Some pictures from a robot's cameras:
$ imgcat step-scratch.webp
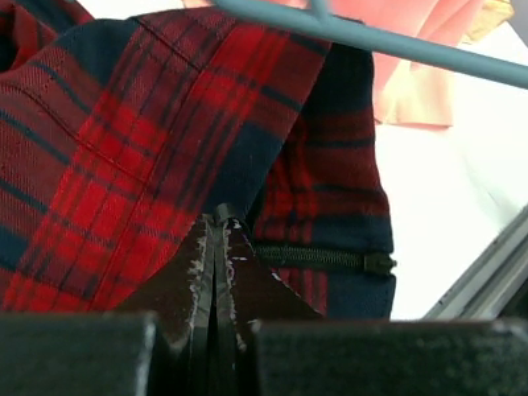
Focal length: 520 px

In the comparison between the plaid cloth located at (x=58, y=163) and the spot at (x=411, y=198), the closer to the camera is the plaid cloth located at (x=58, y=163).
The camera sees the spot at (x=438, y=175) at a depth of 0.476 m.
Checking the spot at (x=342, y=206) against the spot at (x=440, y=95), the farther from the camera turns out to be the spot at (x=440, y=95).
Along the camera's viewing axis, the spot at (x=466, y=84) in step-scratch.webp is 0.554 m out.
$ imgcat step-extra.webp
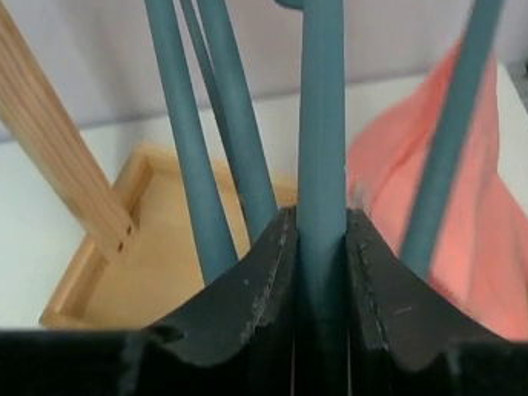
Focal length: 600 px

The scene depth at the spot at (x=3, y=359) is 0.039 m.
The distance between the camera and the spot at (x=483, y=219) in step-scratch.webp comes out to 0.489 m.
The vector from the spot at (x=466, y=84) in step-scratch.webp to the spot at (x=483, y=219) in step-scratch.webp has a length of 0.153 m.
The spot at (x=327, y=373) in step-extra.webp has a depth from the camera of 0.117 m.
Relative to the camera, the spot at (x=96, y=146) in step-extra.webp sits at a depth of 0.789 m.
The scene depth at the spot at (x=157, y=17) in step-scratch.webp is 0.190 m.
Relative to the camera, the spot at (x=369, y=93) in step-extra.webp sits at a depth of 0.789 m.
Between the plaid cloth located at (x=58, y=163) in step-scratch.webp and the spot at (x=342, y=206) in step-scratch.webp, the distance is 0.110 m.
